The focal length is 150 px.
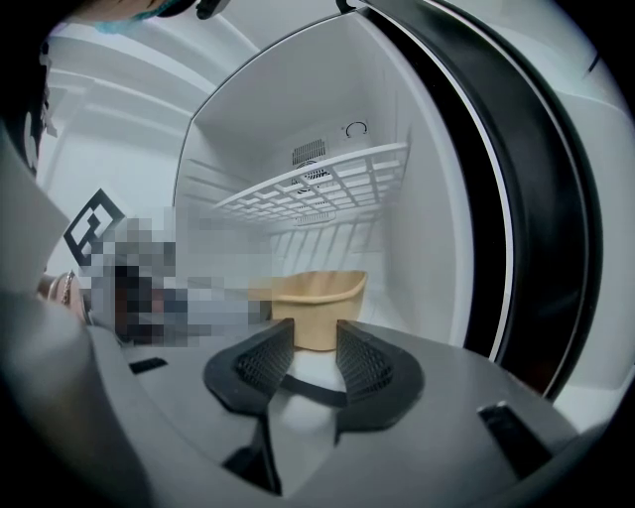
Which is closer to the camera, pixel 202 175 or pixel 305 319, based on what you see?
pixel 305 319

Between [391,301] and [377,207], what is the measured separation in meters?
0.169

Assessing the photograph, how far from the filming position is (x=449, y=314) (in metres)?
0.062

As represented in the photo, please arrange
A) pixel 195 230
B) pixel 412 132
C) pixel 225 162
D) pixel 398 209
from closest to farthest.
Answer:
pixel 412 132
pixel 398 209
pixel 195 230
pixel 225 162

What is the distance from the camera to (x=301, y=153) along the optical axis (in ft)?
1.090

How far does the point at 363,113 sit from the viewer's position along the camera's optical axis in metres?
0.254

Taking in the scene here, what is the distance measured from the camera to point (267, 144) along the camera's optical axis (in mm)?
352

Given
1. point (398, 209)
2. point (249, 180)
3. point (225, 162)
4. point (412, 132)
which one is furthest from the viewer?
point (249, 180)

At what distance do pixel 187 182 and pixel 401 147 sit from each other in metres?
0.362

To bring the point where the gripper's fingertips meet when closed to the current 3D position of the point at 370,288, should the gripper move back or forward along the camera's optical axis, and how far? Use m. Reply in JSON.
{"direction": "forward", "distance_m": 0.164}

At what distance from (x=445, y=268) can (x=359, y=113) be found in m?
0.367

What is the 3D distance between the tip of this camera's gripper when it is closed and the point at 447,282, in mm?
95

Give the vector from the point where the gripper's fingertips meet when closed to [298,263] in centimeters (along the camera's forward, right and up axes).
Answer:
(23.5, -3.8, 2.1)

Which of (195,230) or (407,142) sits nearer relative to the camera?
(407,142)

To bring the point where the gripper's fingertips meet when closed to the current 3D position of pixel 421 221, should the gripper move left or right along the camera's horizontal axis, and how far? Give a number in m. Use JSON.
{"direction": "right", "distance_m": 0.091}

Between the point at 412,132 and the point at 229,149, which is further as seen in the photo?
the point at 229,149

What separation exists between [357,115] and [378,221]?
24.9 centimetres

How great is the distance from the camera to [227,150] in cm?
30.4

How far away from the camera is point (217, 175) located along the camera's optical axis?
11.53 inches

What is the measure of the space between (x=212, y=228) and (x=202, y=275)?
10.2cm

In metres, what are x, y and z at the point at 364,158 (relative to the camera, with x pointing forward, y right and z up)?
(0.113, 0.040, 0.078)

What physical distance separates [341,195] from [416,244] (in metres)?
0.122

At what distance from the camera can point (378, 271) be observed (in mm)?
265

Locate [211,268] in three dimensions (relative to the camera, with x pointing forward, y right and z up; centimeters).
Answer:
(28.1, -22.6, -4.0)

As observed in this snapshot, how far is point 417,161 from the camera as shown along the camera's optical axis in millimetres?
90

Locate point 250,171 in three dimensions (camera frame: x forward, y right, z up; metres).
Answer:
(0.376, -0.190, 0.222)

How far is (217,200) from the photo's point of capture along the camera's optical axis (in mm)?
297
